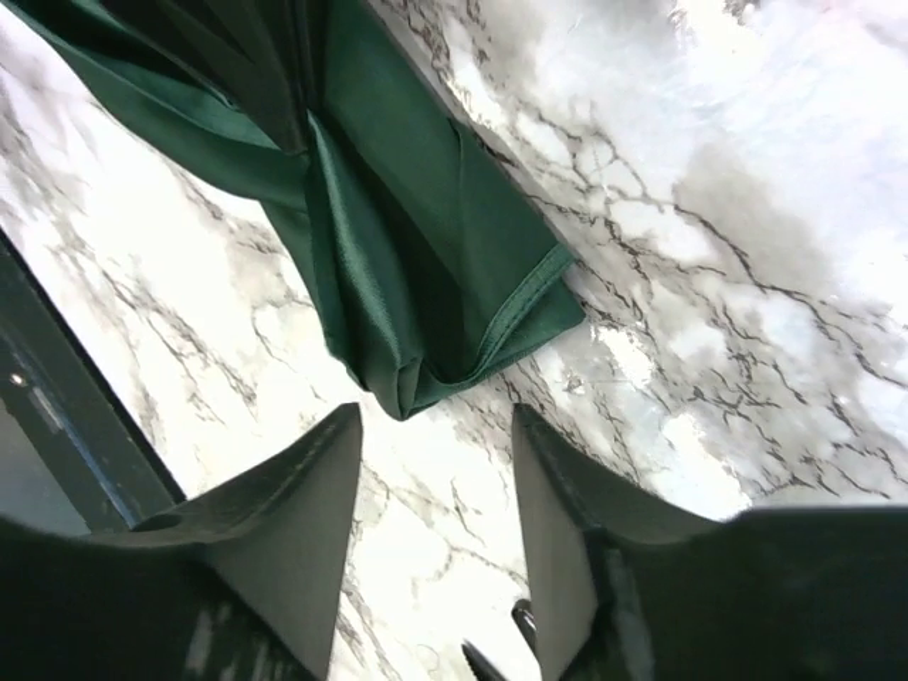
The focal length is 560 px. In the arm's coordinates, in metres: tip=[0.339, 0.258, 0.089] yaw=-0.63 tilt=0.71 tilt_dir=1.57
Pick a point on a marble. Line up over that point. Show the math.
Marble: at (711, 148)
Spot straight below the gripper: (502, 362)
Offset right in the picture ~ 0.057 m
Offset up in the picture ~ 0.068 m
Picture right, in the arm's axes = (cos(yaw), sin(yaw)) = (cos(-0.63), sin(-0.63)) = (0.808, -0.589)
Picture up, in the arm's axes = (-sin(yaw), cos(yaw)) = (0.589, 0.808)
Move = offset right * picture right + offset up * picture up = 0.057 * (0.808, -0.589) + 0.068 * (0.589, 0.808) = (0.086, 0.021) m
Target = tip + move = (0.339, 0.258) + (0.086, 0.021) = (0.425, 0.279) m
Length of the move = sqrt(0.086**2 + 0.021**2) = 0.089 m
Lined up to begin with (within 0.02 m)? 0.089 >= 0.02, so no
